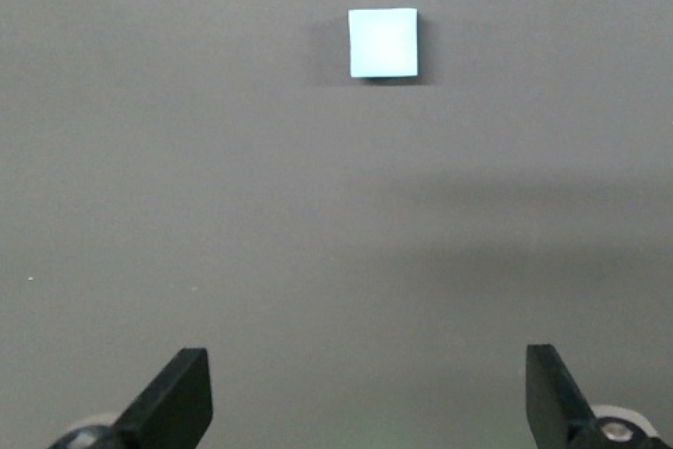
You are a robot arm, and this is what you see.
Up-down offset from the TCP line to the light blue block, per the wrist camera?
up 6.3 inches
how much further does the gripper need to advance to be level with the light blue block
about 13.2 inches
